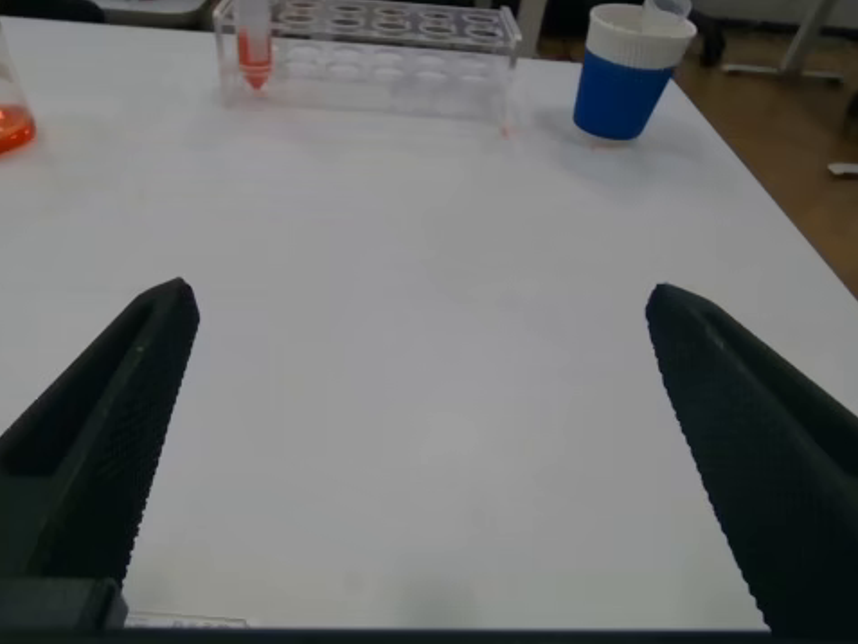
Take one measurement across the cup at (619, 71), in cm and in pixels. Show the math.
Physical span: about 6.4 cm
Endpoints: (583, 65), (668, 80)
Apparent span = sqrt((668 - 583)^2 + (80 - 65)^2) = 86 px
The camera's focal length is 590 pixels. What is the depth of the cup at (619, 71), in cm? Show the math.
Depth = focal length * physical span / apparent span = 590 * 6.4 / 86 = 43.9 cm
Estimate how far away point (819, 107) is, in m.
2.472
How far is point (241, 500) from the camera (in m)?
0.240
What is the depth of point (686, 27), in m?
0.434
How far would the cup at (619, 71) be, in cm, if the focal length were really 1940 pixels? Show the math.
Depth = focal length * physical span / apparent span = 1940 * 6.4 / 86 = 144.4 cm
